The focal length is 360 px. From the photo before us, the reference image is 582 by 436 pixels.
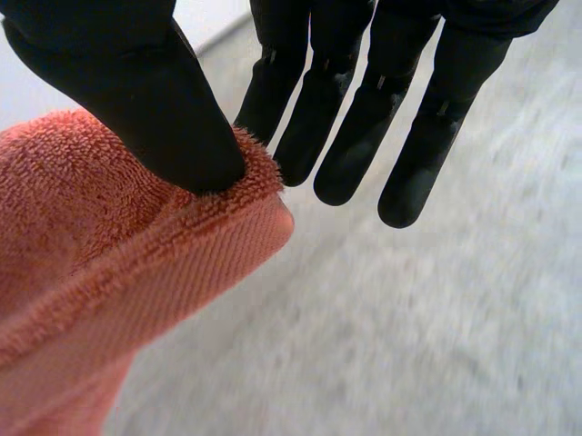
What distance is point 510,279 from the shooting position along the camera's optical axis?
1.842 feet

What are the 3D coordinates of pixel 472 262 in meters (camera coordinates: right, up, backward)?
(0.301, -0.077, -0.582)

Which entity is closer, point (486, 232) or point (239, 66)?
point (486, 232)

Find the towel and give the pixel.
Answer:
[110,263]

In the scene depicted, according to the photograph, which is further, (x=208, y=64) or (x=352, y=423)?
(x=208, y=64)

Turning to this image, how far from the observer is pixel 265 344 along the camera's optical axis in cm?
58.6

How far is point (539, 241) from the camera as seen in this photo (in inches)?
22.63

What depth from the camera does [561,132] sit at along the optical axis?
25.24 inches

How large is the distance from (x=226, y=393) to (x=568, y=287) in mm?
553

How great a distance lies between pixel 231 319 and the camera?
611 millimetres

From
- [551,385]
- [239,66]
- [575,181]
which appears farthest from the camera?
[239,66]

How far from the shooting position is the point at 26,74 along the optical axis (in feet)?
2.247

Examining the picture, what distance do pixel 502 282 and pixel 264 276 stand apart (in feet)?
1.270

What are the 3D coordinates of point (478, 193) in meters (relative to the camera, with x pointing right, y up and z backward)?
(0.334, 0.039, -0.624)

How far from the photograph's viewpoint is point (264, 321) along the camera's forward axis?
1.973 ft

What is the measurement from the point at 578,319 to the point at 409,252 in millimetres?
251

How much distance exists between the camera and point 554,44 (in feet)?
2.349

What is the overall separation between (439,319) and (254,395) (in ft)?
1.028
